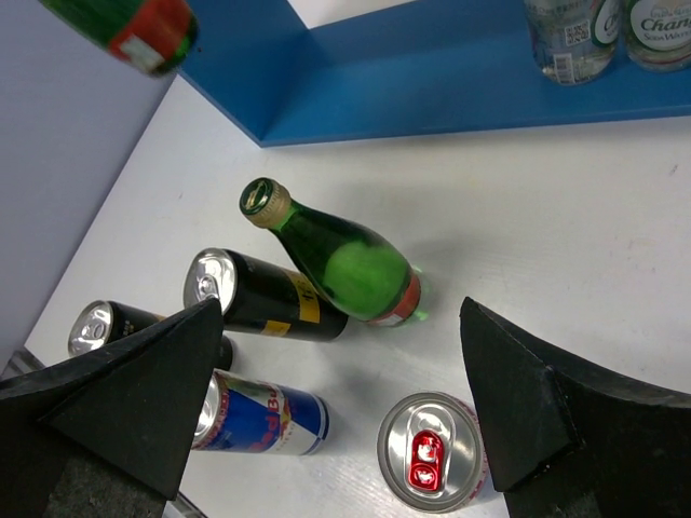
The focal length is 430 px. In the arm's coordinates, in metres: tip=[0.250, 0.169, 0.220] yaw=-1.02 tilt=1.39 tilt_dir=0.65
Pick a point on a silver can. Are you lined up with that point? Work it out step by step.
Silver can: at (433, 453)
Going straight down, the gripper lands at: (496, 398)
Error right in the picture ~ -0.001 m
Error up in the picture ~ -0.043 m
Picture right, in the arm's axes = (cos(yaw), sin(yaw)) = (cos(-1.02), sin(-1.02)) = (0.523, -0.852)
Picture up, in the arm's axes = (-sin(yaw), cos(yaw)) = (0.852, 0.523)
Move = error right * picture right + error up * picture up = -0.001 * (0.523, -0.852) + (-0.043) * (0.852, 0.523) = (-0.037, -0.022) m
Target = tip + move = (0.250, 0.169) + (-0.037, -0.022) = (0.213, 0.147) m
Length of the move = sqrt((-0.037)**2 + (-0.022)**2) = 0.043 m
Lined up (within 0.02 m)? 0.043 >= 0.02, so no
